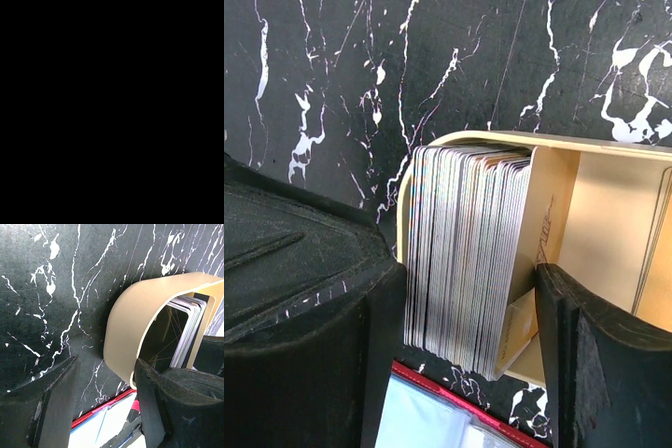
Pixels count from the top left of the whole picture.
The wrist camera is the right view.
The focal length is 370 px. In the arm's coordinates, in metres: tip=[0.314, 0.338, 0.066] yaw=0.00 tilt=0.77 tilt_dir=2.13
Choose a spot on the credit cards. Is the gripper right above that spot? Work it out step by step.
Credit cards: at (466, 234)
Spot straight below the gripper: (470, 269)
Error right in the picture ~ 0.005 m
Error up in the picture ~ 0.018 m
Picture right, in the arm's axes = (cos(yaw), sin(yaw)) = (cos(0.00), sin(0.00)) = (1.000, 0.000)
Picture up, in the arm's axes = (-sin(yaw), cos(yaw)) = (0.000, 1.000)
Move = error right * picture right + error up * picture up = 0.005 * (1.000, 0.000) + 0.018 * (0.000, 1.000) = (0.005, 0.018) m
Goal = tip + move = (0.314, 0.338) + (0.005, 0.018) = (0.319, 0.356) m
Length of the move = sqrt(0.005**2 + 0.018**2) = 0.019 m
Lined up (within 0.02 m)? 0.019 < 0.02, so yes
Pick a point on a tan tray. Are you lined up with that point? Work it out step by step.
Tan tray: at (602, 196)
Spot straight below the gripper: (470, 269)
Error right in the picture ~ 0.043 m
Error up in the picture ~ 0.027 m
Picture right, in the arm's axes = (cos(yaw), sin(yaw)) = (cos(0.00), sin(0.00)) = (1.000, 0.000)
Picture up, in the arm's axes = (-sin(yaw), cos(yaw)) = (0.000, 1.000)
Move = error right * picture right + error up * picture up = 0.043 * (1.000, 0.000) + 0.027 * (0.000, 1.000) = (0.043, 0.027) m
Goal = tip + move = (0.314, 0.338) + (0.043, 0.027) = (0.357, 0.365) m
Length of the move = sqrt(0.043**2 + 0.027**2) = 0.051 m
Lined up (within 0.02 m)? 0.051 >= 0.02, so no
